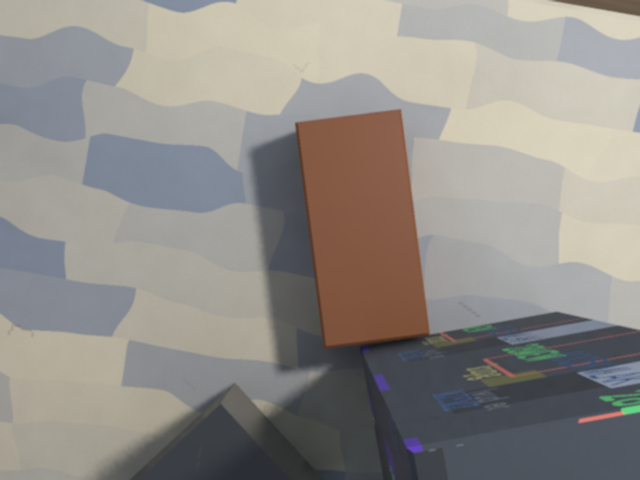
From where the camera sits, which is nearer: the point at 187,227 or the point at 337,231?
the point at 337,231

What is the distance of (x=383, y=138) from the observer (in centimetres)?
36.3

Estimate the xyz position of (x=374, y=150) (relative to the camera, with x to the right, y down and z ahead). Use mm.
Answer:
(16, -26, 362)

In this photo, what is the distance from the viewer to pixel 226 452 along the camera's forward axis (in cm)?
33.0

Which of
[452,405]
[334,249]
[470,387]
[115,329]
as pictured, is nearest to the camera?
[452,405]

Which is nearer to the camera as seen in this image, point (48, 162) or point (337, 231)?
point (337, 231)

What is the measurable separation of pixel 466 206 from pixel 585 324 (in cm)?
7.4

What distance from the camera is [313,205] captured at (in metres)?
0.362

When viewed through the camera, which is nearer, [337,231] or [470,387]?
[470,387]

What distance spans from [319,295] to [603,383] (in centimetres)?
15.9

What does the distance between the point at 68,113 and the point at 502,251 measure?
14.1 centimetres

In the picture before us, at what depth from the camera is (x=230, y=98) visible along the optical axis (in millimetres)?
388

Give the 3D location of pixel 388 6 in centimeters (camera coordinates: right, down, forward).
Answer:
(2.1, -7.2, 38.8)

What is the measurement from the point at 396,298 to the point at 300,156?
0.049m

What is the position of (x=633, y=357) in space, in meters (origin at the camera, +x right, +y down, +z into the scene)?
(0.059, 0.022, 0.238)

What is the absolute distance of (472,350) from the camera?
30.9cm

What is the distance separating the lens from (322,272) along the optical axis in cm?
36.2

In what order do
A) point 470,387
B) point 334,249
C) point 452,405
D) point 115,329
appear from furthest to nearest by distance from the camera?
point 115,329 > point 334,249 > point 470,387 > point 452,405

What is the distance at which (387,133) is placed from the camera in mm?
363

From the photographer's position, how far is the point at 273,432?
1.221ft

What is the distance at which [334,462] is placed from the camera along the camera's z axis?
386 millimetres

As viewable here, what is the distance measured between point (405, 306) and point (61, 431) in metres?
0.114

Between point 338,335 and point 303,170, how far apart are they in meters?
0.049
